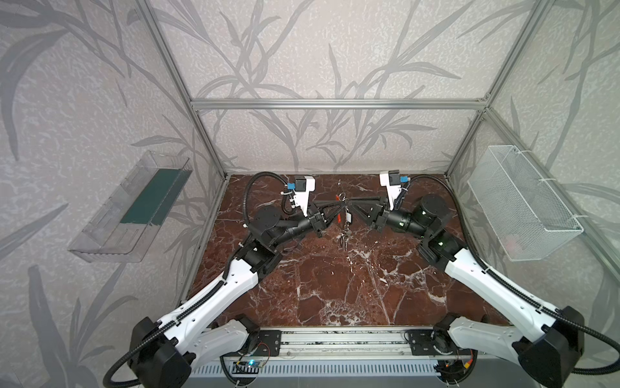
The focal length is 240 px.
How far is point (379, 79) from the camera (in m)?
0.923
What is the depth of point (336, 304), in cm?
83.0
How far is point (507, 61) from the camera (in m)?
0.850
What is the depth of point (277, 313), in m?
0.811
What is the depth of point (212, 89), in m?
0.939
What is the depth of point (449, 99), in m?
0.978
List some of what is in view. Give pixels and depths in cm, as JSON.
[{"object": "metal keyring plate red handle", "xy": [342, 199], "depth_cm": 61.2}, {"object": "white wire mesh basket", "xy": [531, 221], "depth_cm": 64.1}, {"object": "aluminium frame profiles", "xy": [560, 196], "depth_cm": 66.2}]
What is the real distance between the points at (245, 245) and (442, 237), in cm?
46.4
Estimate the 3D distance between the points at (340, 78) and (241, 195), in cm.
69.4
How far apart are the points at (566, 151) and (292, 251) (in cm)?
94.0
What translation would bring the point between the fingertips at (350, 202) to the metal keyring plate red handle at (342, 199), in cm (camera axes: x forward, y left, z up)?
-1.2, 2.0, 0.8
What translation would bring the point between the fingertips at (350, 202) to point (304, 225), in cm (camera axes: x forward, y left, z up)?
-5.3, 11.5, -5.4
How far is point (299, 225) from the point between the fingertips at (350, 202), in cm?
15.0
